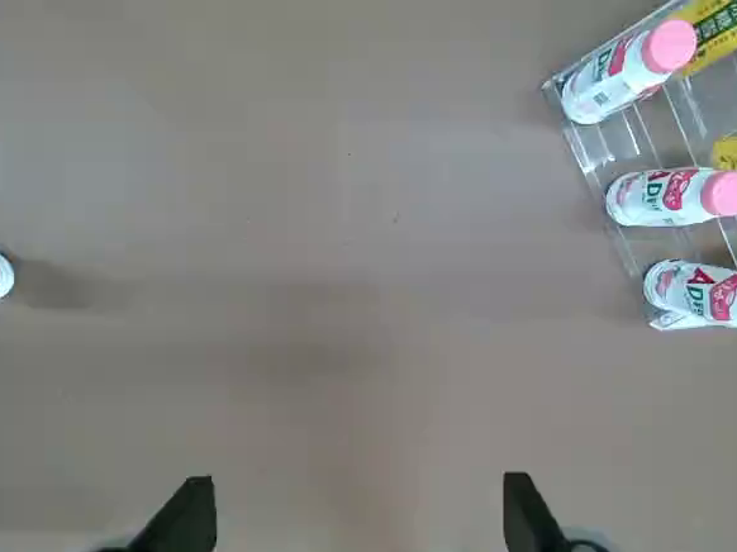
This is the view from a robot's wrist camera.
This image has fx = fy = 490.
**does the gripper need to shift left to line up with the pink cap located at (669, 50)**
No

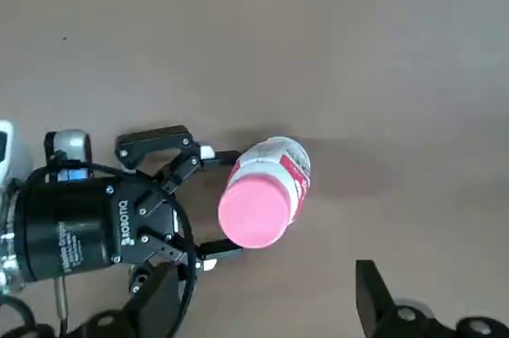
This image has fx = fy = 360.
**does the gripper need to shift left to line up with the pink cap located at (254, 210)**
Yes

